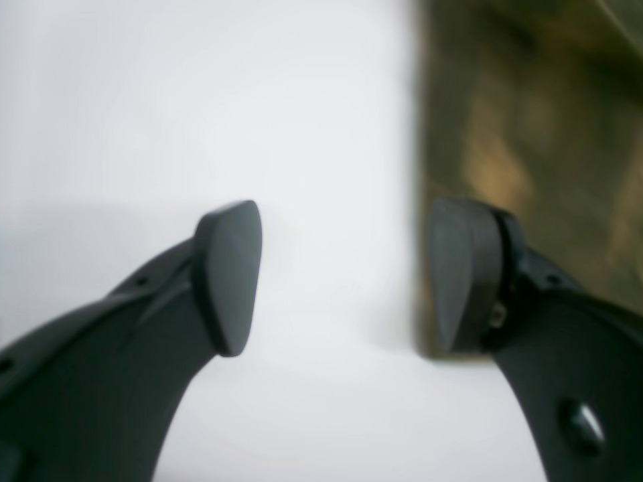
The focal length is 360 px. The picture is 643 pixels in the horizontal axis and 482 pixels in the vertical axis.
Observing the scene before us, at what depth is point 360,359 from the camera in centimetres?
18.4

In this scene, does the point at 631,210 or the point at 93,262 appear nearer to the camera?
the point at 631,210

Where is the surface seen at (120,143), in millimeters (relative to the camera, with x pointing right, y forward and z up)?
(-120, 232, 59)

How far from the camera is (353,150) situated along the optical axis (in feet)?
0.61

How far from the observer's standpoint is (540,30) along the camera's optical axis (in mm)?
158

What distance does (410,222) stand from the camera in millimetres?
176

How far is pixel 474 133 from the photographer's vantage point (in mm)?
167

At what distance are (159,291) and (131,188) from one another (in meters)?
0.18

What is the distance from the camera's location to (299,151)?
0.639 feet

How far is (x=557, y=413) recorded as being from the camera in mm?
65

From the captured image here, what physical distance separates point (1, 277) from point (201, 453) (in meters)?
0.18

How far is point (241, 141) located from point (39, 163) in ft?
0.48

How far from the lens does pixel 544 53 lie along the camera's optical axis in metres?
0.16

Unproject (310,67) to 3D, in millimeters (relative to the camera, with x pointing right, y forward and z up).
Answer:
(-5, 193, 91)

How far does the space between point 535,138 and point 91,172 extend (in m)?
0.25

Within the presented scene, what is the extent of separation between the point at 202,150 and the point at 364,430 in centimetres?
17.5

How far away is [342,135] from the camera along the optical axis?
187mm

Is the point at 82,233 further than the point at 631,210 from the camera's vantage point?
Yes

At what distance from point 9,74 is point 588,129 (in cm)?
35.4

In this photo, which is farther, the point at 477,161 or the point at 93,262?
the point at 93,262

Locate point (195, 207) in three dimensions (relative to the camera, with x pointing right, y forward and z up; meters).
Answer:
(-0.071, 0.215, 0.019)
